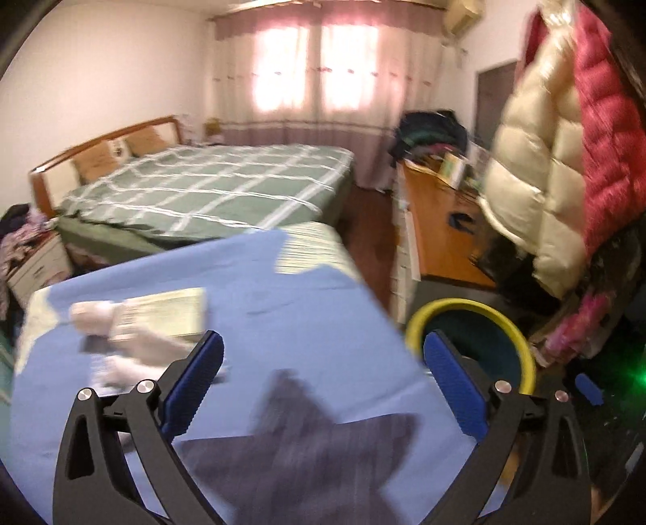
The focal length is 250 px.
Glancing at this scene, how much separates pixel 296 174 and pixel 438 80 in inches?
90.57

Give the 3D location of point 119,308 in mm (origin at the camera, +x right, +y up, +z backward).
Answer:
(-257, -54, -237)

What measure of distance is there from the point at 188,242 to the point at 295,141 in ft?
8.22

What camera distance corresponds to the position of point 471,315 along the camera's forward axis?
39.6cm

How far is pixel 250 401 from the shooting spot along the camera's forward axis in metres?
0.21

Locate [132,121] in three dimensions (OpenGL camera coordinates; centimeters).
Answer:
(-197.7, 152.1, -170.0)

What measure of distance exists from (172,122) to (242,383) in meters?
3.20

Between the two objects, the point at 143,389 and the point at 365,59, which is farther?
the point at 365,59

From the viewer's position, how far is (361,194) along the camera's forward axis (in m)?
2.87

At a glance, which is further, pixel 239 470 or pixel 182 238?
pixel 182 238

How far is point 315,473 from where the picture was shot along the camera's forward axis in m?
0.15

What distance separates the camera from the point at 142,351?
0.683ft

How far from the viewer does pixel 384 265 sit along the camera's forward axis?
1.81 m

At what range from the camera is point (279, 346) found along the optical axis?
261 millimetres

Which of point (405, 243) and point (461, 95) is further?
point (461, 95)

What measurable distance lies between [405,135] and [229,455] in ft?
8.25

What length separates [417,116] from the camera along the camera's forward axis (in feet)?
7.13

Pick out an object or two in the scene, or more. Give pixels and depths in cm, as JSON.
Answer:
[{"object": "blue cloth", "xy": [259, 299], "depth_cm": 31.2}, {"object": "pale green box", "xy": [169, 315], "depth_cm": 24.4}, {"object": "orange desk", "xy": [440, 225], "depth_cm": 92.4}, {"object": "green checked cover", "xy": [217, 185], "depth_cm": 122.3}]
